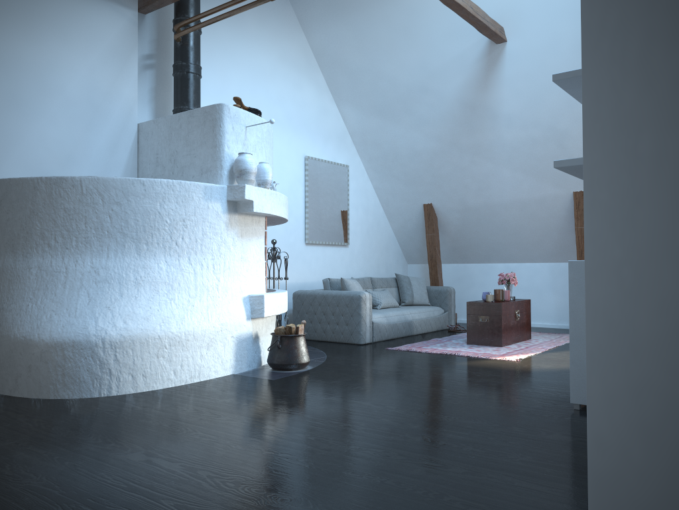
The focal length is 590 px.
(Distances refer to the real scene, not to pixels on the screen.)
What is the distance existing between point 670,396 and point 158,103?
5.80 metres

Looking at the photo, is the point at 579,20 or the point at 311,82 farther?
the point at 311,82

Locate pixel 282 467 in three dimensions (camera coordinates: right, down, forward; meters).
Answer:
(-0.25, 0.94, 2.61)

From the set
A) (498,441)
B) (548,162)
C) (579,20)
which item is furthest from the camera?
(548,162)

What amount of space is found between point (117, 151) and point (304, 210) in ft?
9.64

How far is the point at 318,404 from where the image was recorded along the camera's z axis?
3.80 meters

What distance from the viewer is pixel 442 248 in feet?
31.1

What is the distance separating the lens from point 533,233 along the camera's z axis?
8416 mm

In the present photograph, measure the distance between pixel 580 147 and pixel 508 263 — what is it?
2.32m

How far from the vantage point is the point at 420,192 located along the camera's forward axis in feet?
29.2

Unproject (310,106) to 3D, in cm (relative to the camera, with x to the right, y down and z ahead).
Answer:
(-40, -204, 811)

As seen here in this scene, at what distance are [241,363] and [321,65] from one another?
484 centimetres

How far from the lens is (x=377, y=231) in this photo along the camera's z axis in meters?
9.37

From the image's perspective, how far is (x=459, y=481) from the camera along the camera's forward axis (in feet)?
7.93

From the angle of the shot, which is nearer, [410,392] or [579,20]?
[410,392]

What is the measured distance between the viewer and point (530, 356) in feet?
19.2

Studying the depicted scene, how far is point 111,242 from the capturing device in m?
4.50

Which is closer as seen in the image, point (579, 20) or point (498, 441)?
point (498, 441)

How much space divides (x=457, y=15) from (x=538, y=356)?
400 centimetres

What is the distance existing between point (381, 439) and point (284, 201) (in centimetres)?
311

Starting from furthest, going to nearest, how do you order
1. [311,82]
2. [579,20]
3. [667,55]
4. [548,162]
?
[311,82]
[548,162]
[579,20]
[667,55]

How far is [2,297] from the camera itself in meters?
4.39

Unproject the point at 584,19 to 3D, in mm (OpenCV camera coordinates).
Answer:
(719, -690, 1726)
